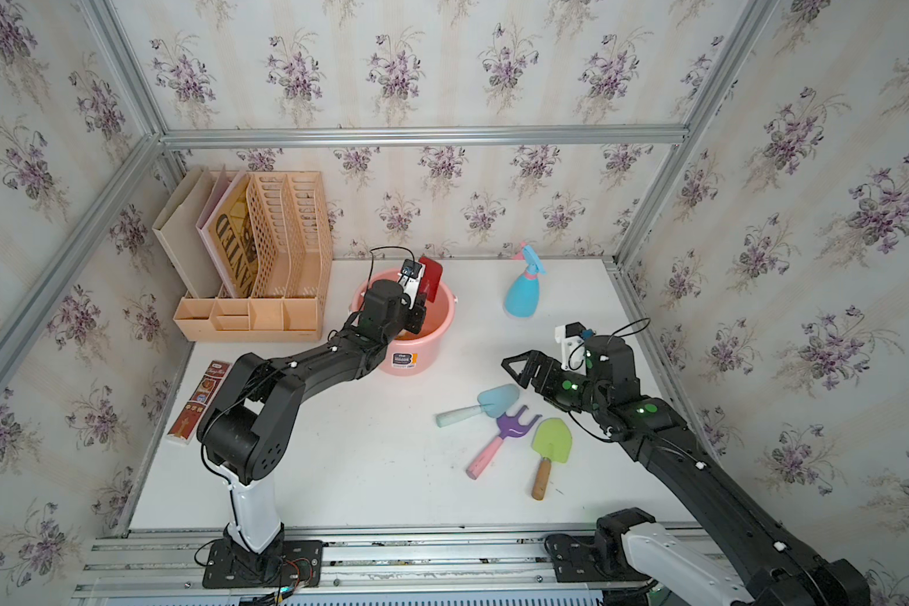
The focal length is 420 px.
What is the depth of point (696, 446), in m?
0.525
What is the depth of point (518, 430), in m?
0.890
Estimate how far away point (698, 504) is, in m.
0.487
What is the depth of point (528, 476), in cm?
84.6
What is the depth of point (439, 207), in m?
1.150
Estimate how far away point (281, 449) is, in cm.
51.8
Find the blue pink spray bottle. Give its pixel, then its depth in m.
(522, 301), 1.100 m
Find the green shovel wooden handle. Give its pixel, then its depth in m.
(552, 438), 0.889 m
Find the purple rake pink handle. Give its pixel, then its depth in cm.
(507, 426), 91.0 cm
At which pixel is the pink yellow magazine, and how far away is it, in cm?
(226, 225), 94.3 cm
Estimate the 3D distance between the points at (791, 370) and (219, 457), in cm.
96.5
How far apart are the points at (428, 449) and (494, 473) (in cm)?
13.9
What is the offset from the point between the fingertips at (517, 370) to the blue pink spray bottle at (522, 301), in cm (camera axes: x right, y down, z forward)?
8.8, -13.0, 28.9
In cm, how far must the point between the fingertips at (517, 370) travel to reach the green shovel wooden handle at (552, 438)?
19.7
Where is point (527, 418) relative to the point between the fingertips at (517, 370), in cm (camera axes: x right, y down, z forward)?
4.9, 12.2, 10.6
